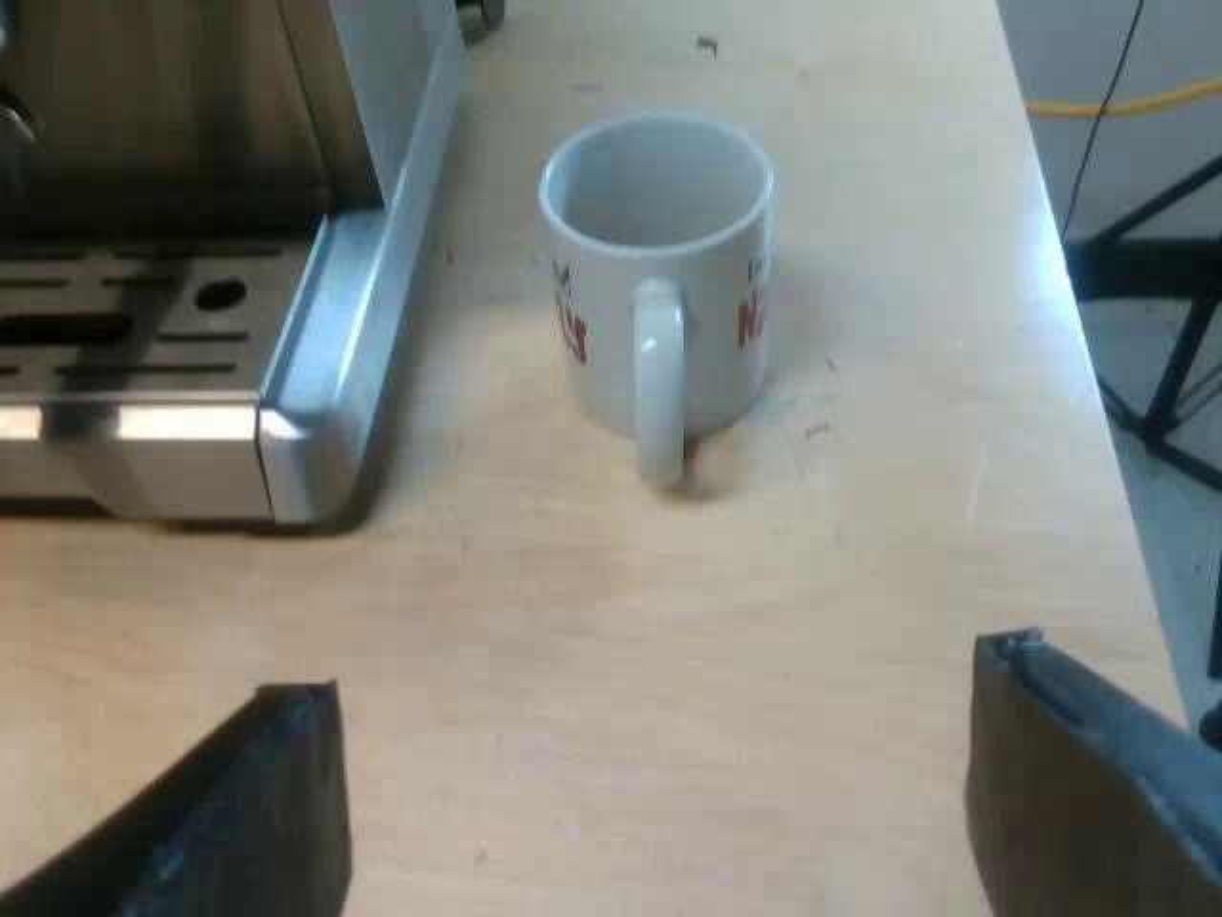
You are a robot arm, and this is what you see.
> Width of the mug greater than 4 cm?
yes
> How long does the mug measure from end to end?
14 cm.
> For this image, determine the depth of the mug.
It's 38 cm away.
